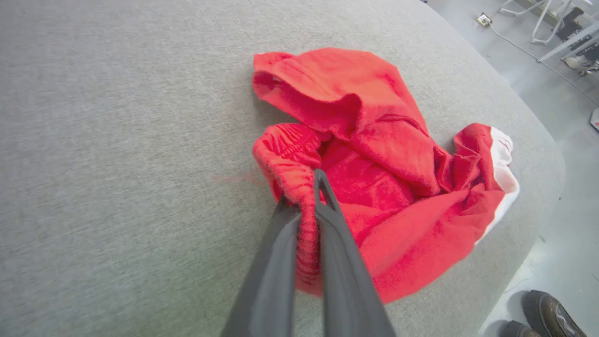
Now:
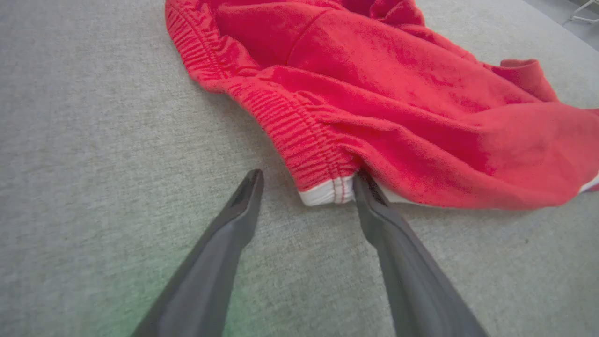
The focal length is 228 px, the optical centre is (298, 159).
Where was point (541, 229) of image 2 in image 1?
[390, 314]
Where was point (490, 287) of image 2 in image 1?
out of view
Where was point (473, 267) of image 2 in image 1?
out of view
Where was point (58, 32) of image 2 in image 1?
out of view
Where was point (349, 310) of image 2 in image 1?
out of view
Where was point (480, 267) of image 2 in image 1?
out of view
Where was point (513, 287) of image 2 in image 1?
out of view
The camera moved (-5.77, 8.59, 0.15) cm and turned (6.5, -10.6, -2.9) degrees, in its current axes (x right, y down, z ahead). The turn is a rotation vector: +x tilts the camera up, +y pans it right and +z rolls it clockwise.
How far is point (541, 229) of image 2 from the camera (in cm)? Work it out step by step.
Same point in image 1: (390, 314)
Lens distortion: too large to triangulate
Depth by eye: about 12.5 cm
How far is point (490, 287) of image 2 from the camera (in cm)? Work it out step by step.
Same point in image 1: out of view, so can't triangulate
Depth by eye: about 10.4 cm
